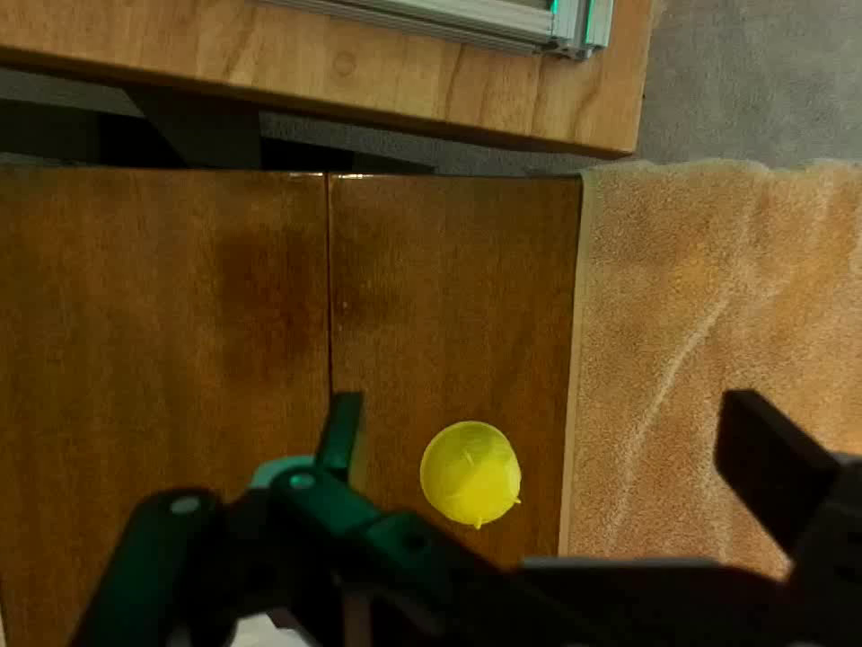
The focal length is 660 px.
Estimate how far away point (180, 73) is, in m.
0.37
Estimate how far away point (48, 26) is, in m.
0.35
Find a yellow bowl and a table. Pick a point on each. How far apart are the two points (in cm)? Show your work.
Yellow bowl: at (470, 474), depth ≈ 36.2 cm
Table: at (111, 314), depth ≈ 35.3 cm
Difference in the image plane ≈ 21.2 cm
Depth difference = 36.2 - 35.3 = 0.9 cm
Total distance = √(difference in the image plane² + depth difference²) = √(21.2² + 0.9²) = 21.2 cm
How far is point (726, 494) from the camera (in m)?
0.43
